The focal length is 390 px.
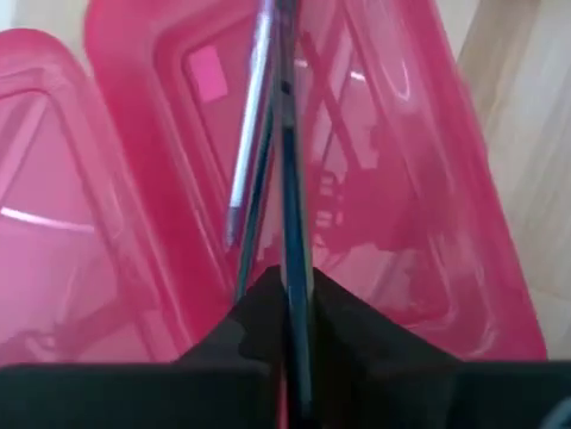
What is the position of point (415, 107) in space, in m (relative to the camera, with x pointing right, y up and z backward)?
(0.062, 0.051, -0.190)

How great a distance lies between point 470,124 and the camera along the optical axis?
18.9cm

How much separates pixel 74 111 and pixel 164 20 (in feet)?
0.222

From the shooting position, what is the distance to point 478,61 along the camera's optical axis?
0.606 feet

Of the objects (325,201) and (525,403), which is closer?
(525,403)

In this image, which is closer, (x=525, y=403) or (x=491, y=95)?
(x=525, y=403)

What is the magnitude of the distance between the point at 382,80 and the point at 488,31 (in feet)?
0.166

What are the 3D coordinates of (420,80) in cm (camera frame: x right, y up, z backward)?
(6.4, 6.4, -18.8)

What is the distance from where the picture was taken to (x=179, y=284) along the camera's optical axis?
0.190 meters

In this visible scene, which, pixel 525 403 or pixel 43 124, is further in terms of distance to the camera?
pixel 43 124

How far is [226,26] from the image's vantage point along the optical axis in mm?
189

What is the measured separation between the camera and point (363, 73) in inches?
7.45

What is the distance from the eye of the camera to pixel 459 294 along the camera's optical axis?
0.199m

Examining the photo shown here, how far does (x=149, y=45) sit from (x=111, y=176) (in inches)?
2.77

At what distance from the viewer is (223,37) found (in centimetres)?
19.0

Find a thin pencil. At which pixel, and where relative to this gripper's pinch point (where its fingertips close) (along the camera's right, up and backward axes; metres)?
(255, 142), offset (-0.018, 0.056, -0.082)

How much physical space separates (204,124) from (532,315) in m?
0.189

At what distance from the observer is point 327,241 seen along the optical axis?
0.647 feet
